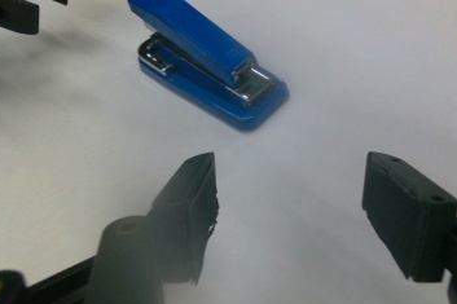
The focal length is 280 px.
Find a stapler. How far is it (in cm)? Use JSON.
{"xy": [193, 58], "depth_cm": 20.4}
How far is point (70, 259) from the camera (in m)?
0.156
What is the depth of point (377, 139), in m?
0.178
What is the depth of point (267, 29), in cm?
25.7
